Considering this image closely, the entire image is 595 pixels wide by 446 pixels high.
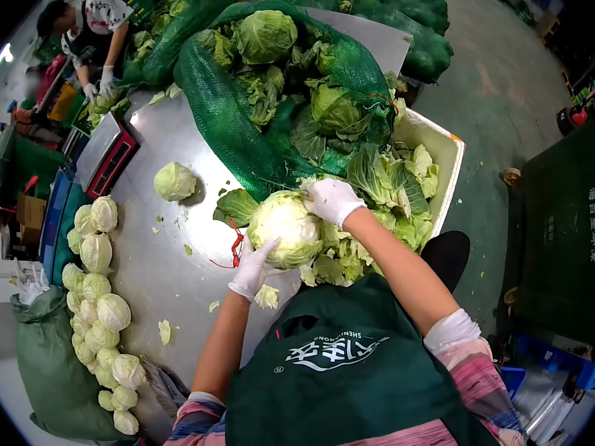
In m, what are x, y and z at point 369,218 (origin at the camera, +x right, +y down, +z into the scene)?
(0.114, -0.008, 0.347)

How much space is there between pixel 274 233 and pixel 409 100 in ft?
4.47

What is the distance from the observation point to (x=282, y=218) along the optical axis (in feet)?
1.41

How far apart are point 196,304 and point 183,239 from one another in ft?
0.63

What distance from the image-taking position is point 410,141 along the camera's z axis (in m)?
0.82

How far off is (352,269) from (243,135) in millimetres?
460

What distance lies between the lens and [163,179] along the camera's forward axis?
20.98 inches

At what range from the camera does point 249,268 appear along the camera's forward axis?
1.343 ft

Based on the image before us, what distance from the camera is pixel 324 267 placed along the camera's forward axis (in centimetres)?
61.8

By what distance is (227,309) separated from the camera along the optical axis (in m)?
0.37

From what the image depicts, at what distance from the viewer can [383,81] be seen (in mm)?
442

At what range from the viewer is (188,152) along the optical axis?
66.5cm

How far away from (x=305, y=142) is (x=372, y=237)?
367mm

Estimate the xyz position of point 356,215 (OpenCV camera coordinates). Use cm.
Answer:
(9.4, -1.3, 35.5)

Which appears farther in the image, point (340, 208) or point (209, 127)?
point (209, 127)

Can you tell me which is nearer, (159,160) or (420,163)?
(159,160)

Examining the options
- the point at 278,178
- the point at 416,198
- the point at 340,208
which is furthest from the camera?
the point at 416,198

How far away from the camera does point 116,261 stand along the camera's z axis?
0.65 meters

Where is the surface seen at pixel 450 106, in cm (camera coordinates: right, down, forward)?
(157.7, -121.5, 174.1)

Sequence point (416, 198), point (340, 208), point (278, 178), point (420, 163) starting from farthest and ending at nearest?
point (420, 163) → point (416, 198) → point (278, 178) → point (340, 208)

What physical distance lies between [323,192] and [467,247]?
46.0 cm

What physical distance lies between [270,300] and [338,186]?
33.6 centimetres

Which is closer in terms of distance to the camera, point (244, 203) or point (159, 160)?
point (244, 203)
